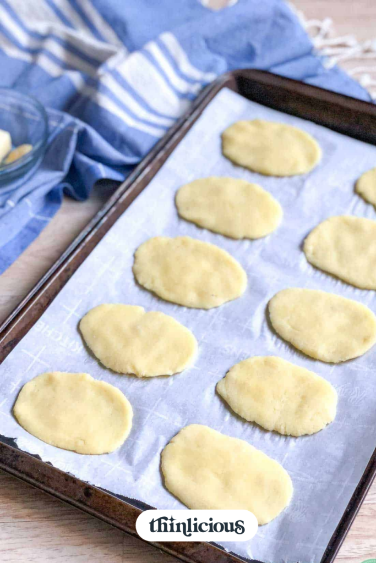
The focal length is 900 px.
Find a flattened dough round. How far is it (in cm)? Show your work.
Location: (224, 473)
Edges: (162, 452), (290, 497)
Size in pixels = sqrt((290 - 162)^2 + (497 - 452)^2) = 136 px
Physical size ≈ 7.2 cm
Distance from the camera = focal length * physical size / size in pixels = 900 * 7.2 / 136 = 47.6 cm
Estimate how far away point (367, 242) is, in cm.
57.3
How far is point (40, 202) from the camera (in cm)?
61.2
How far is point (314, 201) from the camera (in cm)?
60.3
